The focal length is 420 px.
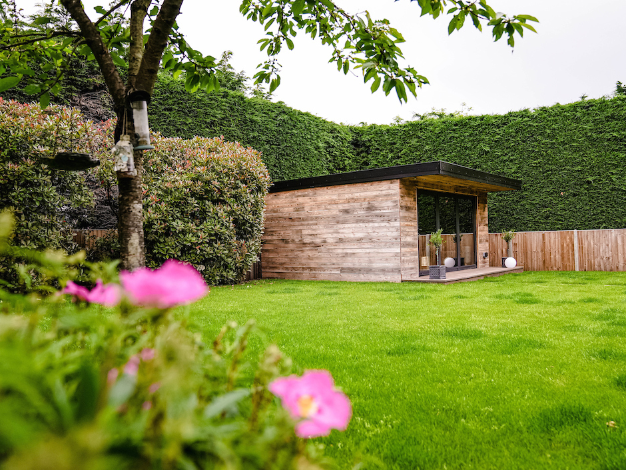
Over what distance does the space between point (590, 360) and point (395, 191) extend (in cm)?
614

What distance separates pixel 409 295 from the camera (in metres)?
6.87

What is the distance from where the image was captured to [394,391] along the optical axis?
273 cm

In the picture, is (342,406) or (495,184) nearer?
(342,406)

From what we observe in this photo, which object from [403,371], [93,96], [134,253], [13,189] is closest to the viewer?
[134,253]

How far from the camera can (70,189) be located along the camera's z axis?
6.67 m

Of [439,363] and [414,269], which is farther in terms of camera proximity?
[414,269]

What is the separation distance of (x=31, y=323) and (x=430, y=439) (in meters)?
2.05

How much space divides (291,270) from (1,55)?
7.79 meters

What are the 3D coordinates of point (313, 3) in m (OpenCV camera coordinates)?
(0.01, -1.33, 2.39)

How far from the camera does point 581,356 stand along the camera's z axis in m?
3.32

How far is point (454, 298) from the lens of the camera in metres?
6.43

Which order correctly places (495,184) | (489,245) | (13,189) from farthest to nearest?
(489,245) > (495,184) > (13,189)

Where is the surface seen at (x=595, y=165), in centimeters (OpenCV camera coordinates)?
(772, -190, 1132)

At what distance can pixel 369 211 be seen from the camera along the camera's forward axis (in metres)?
9.38

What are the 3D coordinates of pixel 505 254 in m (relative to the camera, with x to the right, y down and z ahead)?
(5.72, 0.57, 12.42)

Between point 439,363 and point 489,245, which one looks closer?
point 439,363

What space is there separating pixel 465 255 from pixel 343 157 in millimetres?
4951

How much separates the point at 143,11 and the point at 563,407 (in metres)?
3.51

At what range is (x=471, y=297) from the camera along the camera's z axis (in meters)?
6.46

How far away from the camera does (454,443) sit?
81.7 inches

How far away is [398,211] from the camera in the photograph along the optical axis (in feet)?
29.7

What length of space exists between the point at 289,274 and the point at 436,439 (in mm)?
8645
